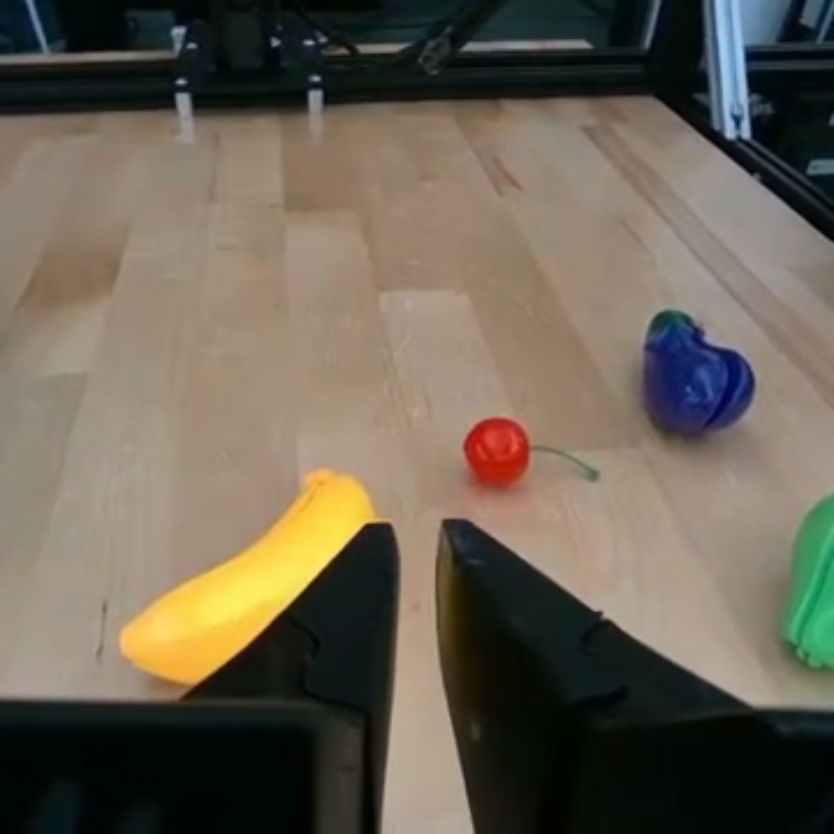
### gripper has to go right for the curved yellow plastic banana?
1. Yes
2. No
2

### wrist camera vertical offset from the gripper axis to the curved yellow plastic banana
1. down 2.7 in
2. up 2.7 in
1

